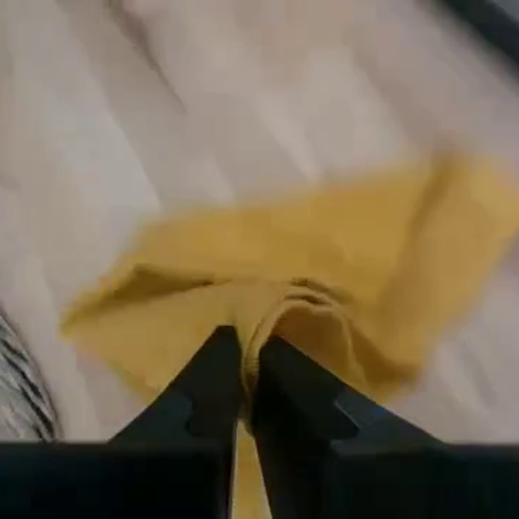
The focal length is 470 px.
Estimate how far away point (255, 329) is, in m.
0.099
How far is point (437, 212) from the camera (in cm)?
24.9
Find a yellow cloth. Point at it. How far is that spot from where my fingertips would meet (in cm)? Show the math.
Where the fingertips would meet: pixel (239, 341), depth ≈ 10.9 cm
Yellow cloth: pixel (346, 267), depth ≈ 24.9 cm
Forward = object depth − fingertip depth = 24.9 − 10.9 = 14.0 cm
Right of the fingertips ≈ 7.1 cm
Down from the fingertips ≈ -1.5 cm
Distance = √(forward² + right² + down²) = √(14.0² + 7.1² + (-1.5)²) = 15.8 cm
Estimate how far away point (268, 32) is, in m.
0.337
